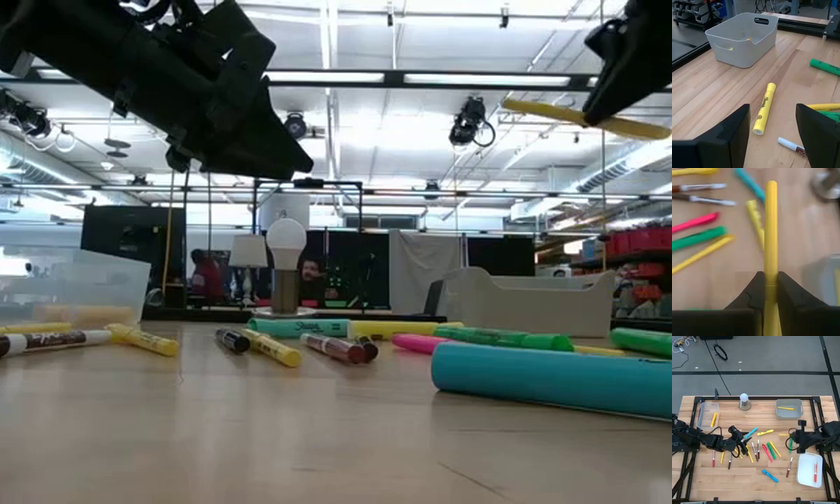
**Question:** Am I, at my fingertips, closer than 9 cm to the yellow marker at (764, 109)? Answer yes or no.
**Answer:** no

